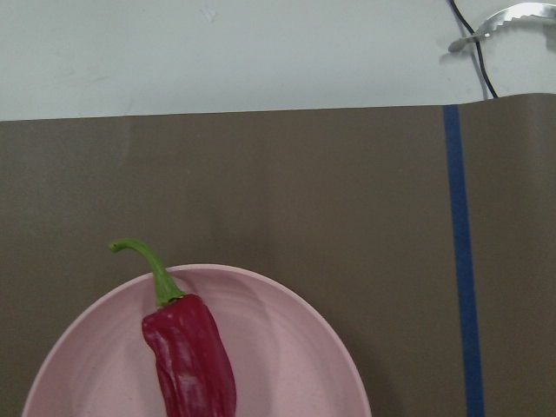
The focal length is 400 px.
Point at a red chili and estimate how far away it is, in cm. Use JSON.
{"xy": [180, 332], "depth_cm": 21.8}
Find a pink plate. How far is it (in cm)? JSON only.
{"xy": [294, 368], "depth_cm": 24.7}
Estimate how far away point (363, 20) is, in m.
0.423
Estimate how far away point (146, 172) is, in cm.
29.6
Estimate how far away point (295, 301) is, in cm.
23.7
